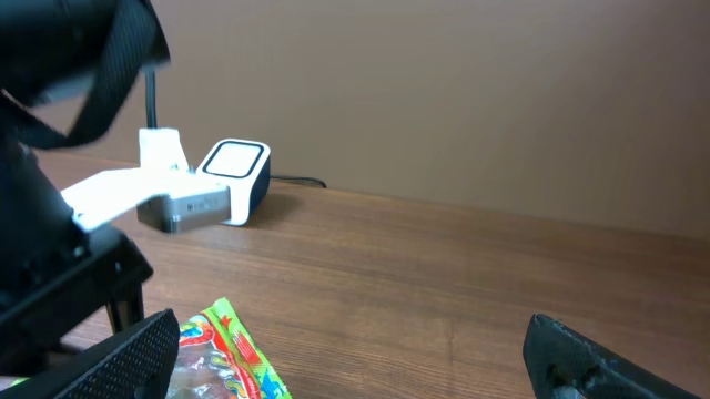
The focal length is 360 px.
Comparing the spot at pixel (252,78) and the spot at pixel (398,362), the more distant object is the spot at pixel (252,78).
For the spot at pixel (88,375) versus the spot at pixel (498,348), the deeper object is the spot at pixel (498,348).
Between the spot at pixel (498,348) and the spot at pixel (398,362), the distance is 10.2 centimetres.
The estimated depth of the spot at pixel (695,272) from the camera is 49.3 centimetres.
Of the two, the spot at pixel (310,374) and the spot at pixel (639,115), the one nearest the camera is the spot at pixel (310,374).
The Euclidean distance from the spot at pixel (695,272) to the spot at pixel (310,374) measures 54.6 centimetres.
